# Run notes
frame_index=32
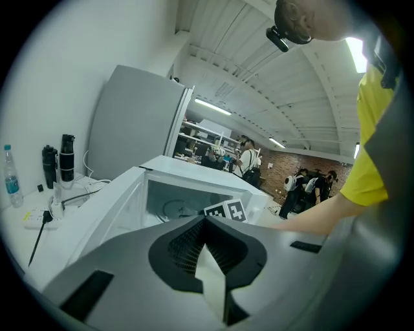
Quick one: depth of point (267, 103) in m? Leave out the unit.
1.982
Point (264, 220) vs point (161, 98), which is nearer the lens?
point (161, 98)
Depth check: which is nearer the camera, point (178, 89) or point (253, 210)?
point (253, 210)
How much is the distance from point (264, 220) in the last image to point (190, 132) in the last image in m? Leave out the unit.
3.514
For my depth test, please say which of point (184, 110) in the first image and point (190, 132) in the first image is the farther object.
point (190, 132) in the first image
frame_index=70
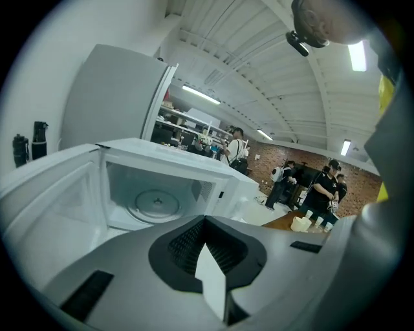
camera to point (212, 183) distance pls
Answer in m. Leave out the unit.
0.291
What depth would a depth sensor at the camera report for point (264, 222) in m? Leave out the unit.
1.977
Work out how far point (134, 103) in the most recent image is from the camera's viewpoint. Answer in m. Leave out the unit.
0.390
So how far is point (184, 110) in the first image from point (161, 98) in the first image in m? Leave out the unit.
0.170
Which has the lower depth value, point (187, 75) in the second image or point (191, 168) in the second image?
point (191, 168) in the second image
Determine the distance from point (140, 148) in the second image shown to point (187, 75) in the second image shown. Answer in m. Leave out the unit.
3.208
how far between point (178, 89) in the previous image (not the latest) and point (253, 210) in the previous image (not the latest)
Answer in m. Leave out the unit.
0.769
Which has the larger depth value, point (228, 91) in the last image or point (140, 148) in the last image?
point (228, 91) in the last image
